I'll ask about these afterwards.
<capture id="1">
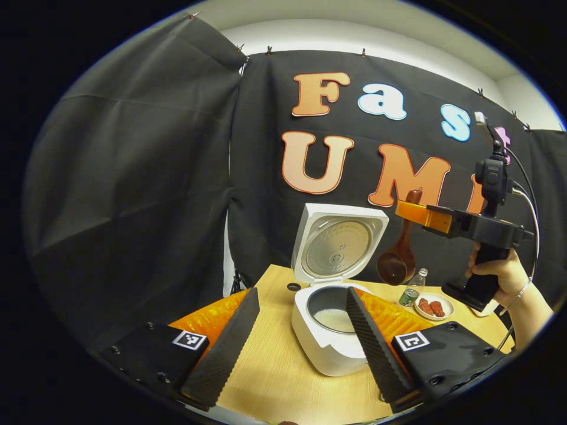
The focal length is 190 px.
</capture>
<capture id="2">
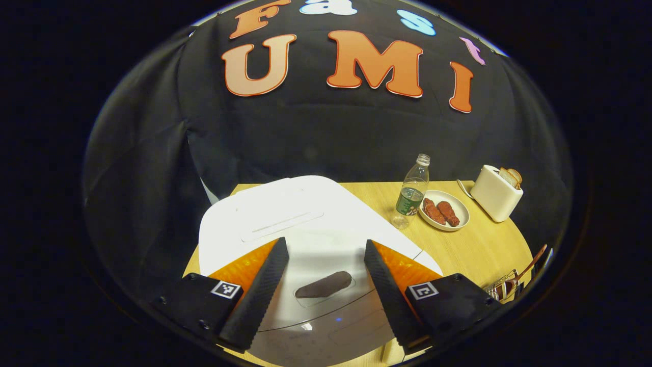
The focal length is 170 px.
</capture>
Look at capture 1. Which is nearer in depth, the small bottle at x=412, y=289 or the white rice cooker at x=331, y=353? the white rice cooker
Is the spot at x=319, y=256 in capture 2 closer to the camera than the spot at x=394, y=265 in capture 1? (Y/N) Y
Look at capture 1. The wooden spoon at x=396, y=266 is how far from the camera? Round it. about 29 centimetres
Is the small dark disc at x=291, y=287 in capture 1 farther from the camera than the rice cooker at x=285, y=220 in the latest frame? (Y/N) Y
